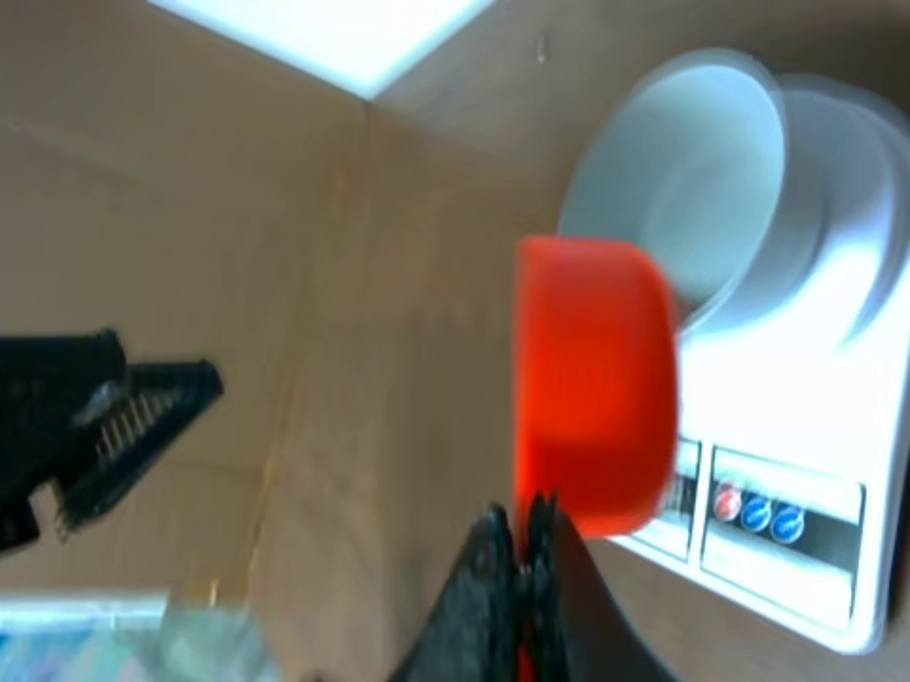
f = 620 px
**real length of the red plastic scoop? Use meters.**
Probably 0.055m.

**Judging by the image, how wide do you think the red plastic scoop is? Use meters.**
0.028m

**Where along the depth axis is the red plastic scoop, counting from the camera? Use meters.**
About 0.106m.

